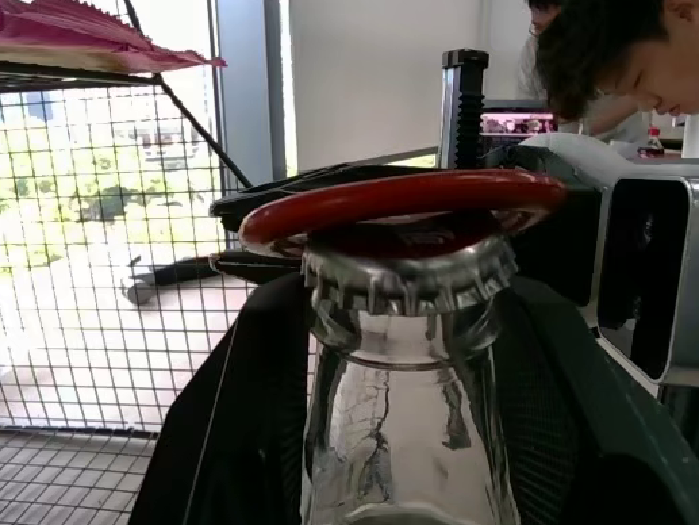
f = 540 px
- the metal crown cap at (x=410, y=283) camera distance: 7.0 cm
